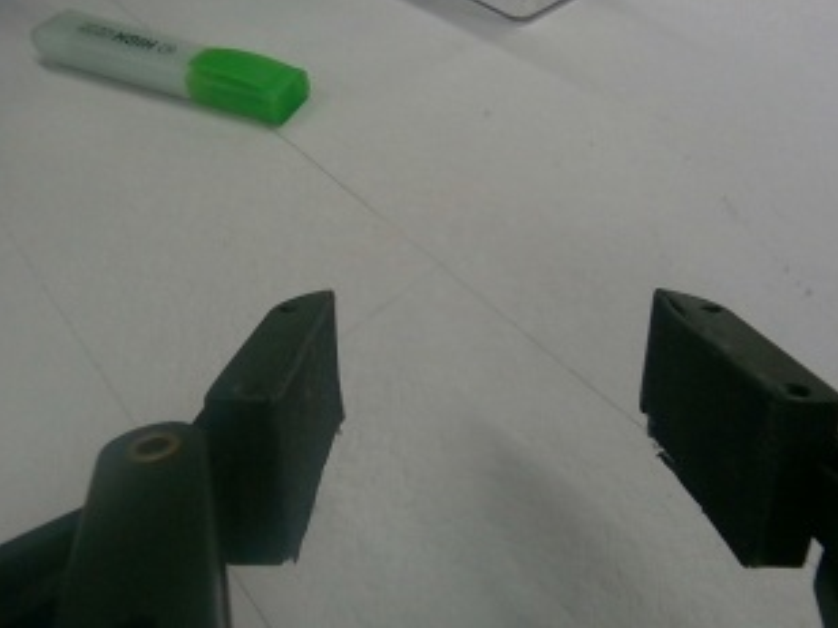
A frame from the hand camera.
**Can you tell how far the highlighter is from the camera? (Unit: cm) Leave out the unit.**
22.4

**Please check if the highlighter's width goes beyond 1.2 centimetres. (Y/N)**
Y.

